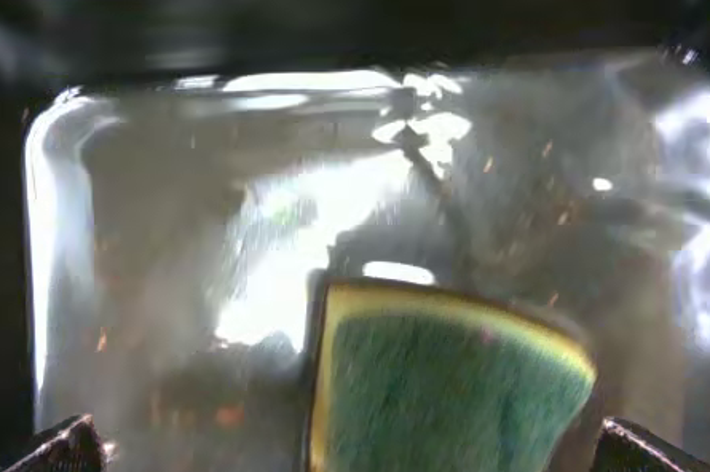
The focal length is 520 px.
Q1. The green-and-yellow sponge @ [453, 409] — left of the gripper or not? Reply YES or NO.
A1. NO

